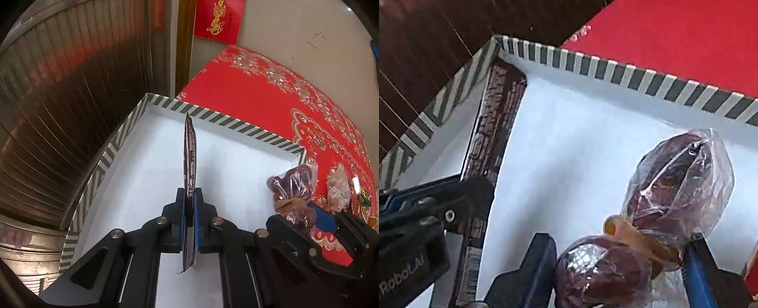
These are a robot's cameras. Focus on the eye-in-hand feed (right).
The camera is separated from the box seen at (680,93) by 6.9 in.
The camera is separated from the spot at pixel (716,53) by 8.8 in.
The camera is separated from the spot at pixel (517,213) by 8.2 in.
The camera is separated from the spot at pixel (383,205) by 6.1 in.
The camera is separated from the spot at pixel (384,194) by 6.3 in.
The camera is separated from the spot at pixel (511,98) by 7.9 in.
